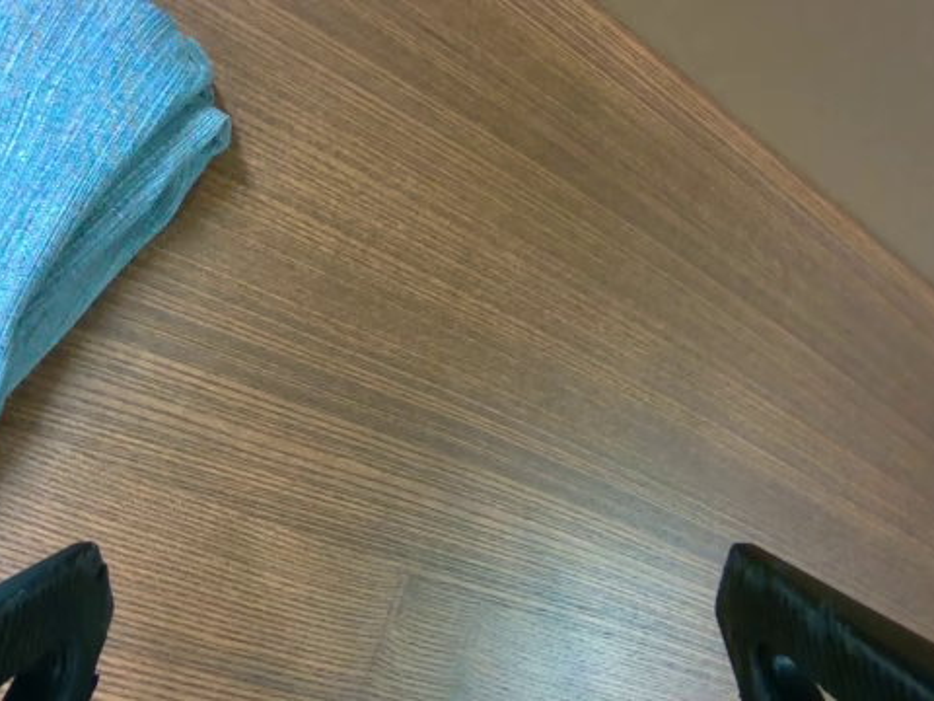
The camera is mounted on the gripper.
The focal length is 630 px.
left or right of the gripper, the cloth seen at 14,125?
I'd say left.

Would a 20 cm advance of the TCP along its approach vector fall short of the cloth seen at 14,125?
No

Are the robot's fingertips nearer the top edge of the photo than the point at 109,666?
Yes.

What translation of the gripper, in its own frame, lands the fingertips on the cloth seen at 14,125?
You'd move 10.8 cm to the left, 5.3 cm up and 10.5 cm forward.

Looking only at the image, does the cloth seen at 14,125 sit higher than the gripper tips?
Yes.

